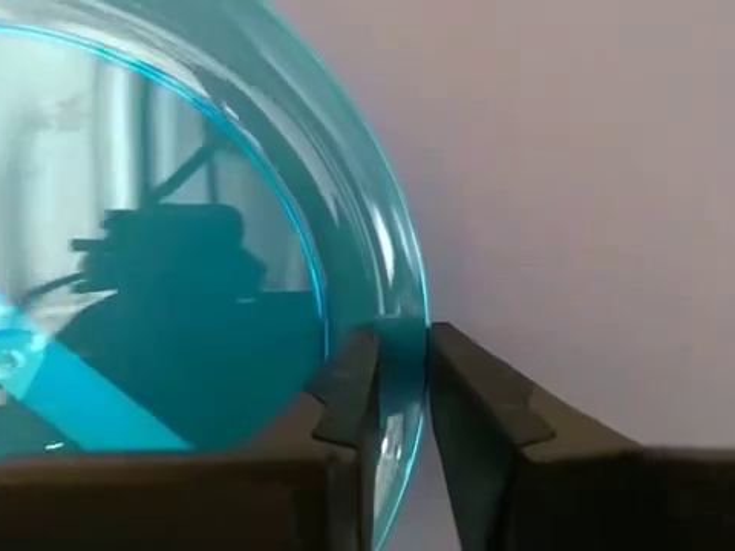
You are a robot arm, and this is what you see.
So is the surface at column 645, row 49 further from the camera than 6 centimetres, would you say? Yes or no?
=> Yes
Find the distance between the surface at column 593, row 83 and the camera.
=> 11.3 centimetres
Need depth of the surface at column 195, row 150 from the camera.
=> 11.1 centimetres
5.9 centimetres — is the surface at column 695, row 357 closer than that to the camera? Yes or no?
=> No
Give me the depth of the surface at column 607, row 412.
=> 11.1 centimetres
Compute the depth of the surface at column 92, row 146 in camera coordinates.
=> 11.0 centimetres
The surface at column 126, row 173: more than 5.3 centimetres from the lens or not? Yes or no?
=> Yes
